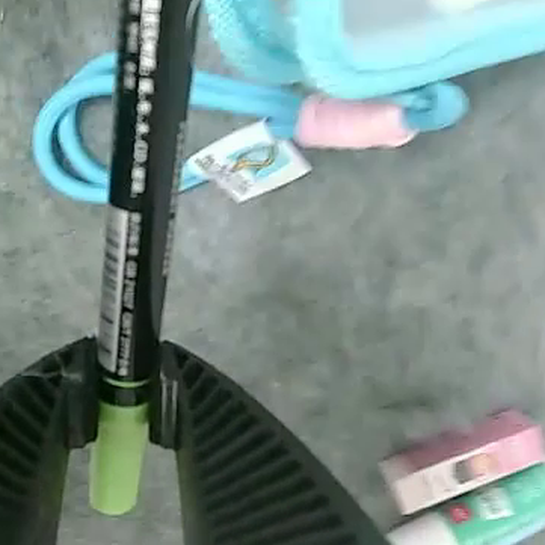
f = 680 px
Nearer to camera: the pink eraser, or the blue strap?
That would be the blue strap.
